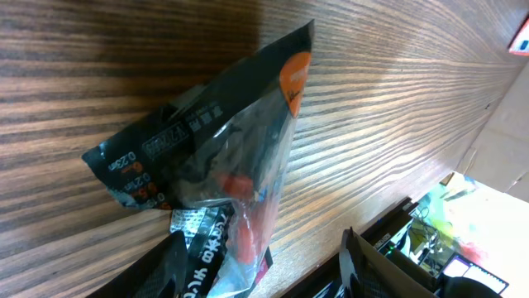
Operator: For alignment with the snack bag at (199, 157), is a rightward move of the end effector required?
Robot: no
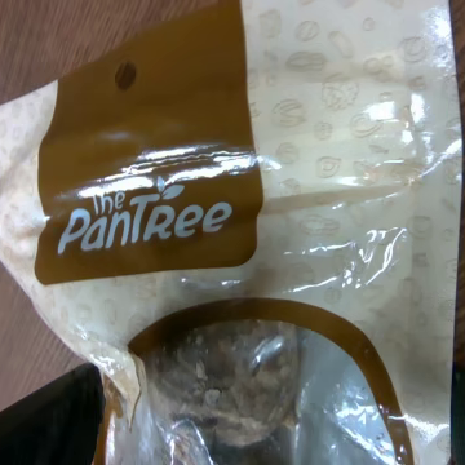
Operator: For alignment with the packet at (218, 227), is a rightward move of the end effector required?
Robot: no
